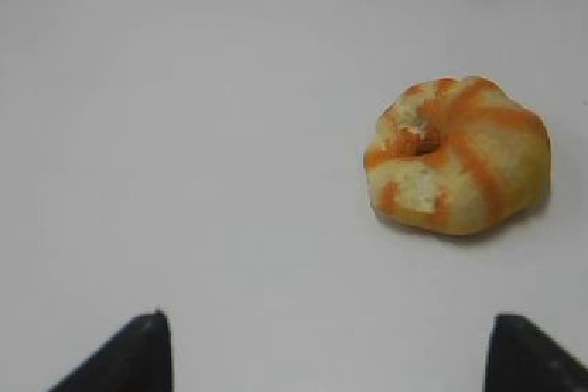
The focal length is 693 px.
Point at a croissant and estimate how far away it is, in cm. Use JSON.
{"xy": [459, 156], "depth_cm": 33.8}
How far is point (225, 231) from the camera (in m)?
0.396
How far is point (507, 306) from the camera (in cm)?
33.9
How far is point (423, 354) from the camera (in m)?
0.333
